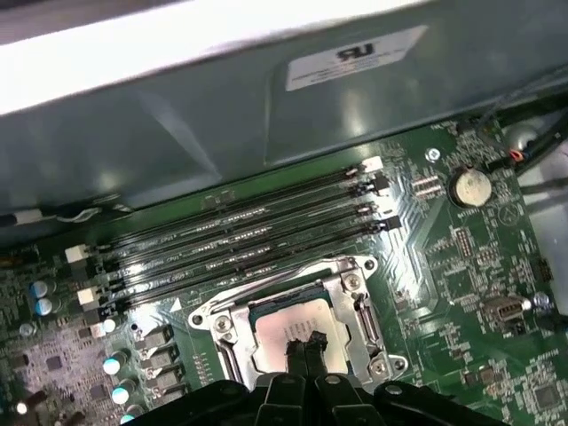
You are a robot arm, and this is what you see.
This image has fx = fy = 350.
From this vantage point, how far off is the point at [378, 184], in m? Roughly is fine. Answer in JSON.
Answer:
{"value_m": 0.17}
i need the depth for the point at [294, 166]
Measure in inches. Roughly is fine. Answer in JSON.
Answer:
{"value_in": 7}
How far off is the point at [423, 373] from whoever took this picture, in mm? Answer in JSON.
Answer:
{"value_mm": 190}
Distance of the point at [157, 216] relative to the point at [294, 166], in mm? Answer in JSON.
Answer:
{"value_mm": 76}
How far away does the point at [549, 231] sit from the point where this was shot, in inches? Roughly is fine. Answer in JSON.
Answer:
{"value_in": 8}
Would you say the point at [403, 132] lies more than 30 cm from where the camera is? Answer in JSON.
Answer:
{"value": false}
